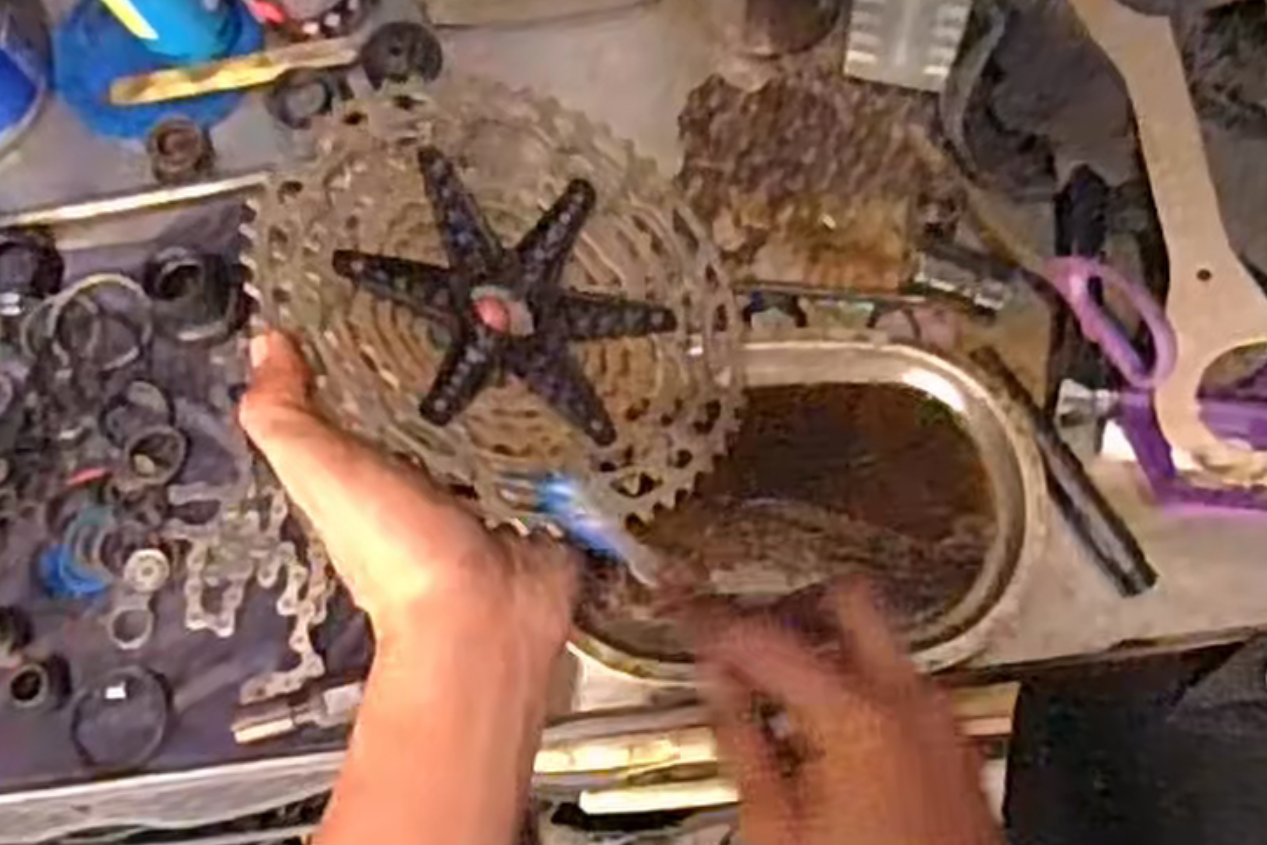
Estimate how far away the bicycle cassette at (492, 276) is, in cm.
54.1
